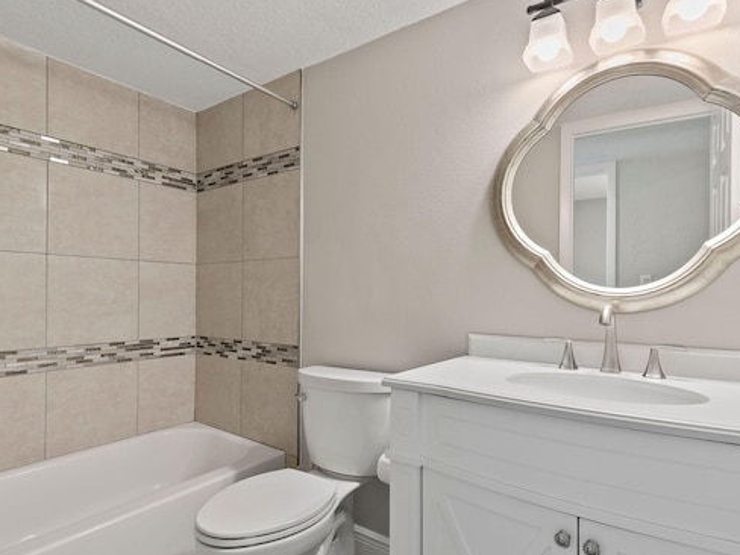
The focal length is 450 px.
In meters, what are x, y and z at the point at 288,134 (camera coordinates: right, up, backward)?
(-0.40, 0.70, -2.19)

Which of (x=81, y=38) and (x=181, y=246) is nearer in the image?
(x=81, y=38)

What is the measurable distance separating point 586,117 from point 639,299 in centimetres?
58

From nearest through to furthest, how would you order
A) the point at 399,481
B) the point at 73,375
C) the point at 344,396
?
1. the point at 399,481
2. the point at 344,396
3. the point at 73,375

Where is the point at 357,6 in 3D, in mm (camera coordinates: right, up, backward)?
(-54, 1007, -1688)

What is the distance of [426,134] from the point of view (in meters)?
1.77

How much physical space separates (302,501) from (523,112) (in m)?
1.49

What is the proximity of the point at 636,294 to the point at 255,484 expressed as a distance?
1.37m

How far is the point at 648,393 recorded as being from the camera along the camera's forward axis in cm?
122

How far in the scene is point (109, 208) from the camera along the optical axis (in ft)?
7.15

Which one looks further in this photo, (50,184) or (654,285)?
(50,184)

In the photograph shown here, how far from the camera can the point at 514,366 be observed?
4.72ft

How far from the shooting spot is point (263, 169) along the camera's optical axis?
2.28m

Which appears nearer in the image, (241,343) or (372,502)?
(372,502)

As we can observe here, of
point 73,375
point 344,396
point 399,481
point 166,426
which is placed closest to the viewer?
point 399,481

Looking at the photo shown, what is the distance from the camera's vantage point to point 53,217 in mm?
1963

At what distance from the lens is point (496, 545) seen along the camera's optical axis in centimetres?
108

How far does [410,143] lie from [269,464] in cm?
155

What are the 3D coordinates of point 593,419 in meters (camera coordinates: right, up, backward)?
(0.44, -0.29, -0.94)

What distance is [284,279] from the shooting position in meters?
2.18

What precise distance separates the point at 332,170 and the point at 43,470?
72.1 inches

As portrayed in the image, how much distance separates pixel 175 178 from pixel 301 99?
90 centimetres

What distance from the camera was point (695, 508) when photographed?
0.86m
